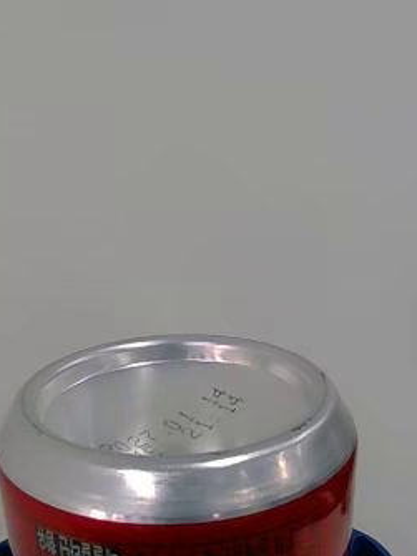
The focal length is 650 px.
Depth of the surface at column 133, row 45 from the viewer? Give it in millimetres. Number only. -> 243
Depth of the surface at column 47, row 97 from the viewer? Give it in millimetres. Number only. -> 225
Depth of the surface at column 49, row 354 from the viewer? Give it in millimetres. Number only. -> 241
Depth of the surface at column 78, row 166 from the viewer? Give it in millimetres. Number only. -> 238
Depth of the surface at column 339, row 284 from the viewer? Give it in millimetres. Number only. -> 343
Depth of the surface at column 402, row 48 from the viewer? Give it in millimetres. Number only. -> 337
